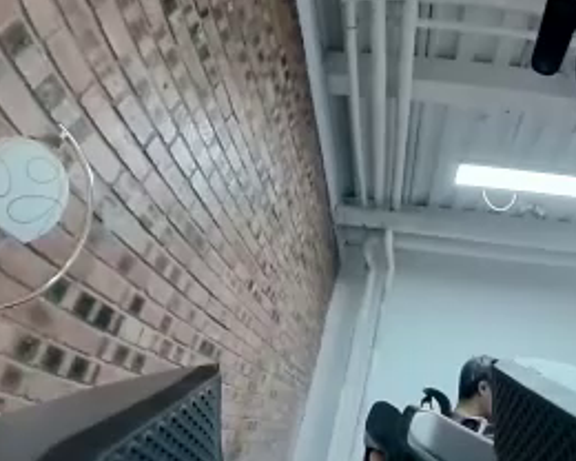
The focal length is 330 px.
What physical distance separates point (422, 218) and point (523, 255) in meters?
1.100

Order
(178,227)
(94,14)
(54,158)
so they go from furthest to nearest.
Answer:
(178,227) → (94,14) → (54,158)

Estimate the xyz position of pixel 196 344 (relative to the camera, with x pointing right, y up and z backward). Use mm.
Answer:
(-303, -370, -1088)

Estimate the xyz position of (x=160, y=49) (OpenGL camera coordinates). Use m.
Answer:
(-0.308, 0.406, -0.709)

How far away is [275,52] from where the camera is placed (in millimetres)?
1258

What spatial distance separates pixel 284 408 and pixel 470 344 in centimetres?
167.8

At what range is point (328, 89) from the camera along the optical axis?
2023 millimetres

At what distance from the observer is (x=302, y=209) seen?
197.2 centimetres

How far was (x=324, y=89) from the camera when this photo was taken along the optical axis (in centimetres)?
192.7

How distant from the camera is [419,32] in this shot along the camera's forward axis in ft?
5.751

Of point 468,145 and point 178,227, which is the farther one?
point 468,145

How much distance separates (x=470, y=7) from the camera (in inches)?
57.32

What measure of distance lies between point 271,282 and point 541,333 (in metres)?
2.602

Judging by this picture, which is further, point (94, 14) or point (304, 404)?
point (304, 404)

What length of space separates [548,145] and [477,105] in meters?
0.871

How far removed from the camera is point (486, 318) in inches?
105.37

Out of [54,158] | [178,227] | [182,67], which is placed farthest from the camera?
[178,227]

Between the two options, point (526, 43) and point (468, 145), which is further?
point (468, 145)

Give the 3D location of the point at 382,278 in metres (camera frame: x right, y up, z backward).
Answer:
(0.860, -0.455, -3.018)

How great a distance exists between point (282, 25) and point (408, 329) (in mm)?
2567

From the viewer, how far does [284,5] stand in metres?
1.218

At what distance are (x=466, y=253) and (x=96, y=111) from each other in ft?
9.978

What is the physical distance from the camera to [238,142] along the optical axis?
1135mm
